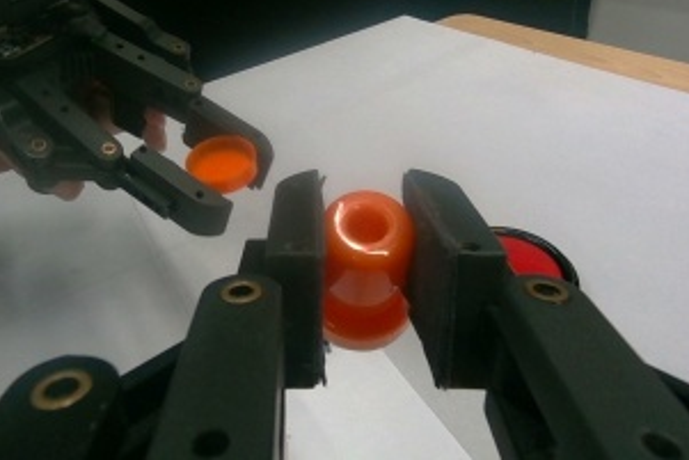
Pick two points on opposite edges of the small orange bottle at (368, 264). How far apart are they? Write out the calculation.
Real size ≈ 3.0 cm
Opposite edges: (366, 349), (370, 191)
Apparent size = sqrt((370 - 366)^2 + (349 - 191)^2) = 158 px
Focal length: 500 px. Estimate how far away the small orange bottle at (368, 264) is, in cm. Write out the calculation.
Depth = focal length * real size / apparent size = 500 * 3.0 / 158 = 9.5 cm
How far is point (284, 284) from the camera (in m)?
0.069
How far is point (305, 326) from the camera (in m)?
0.071
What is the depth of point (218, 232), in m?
0.184
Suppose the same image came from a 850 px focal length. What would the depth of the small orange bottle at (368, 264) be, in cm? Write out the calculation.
Depth = focal length * real size / apparent size = 850 * 3.0 / 158 = 16.1 cm
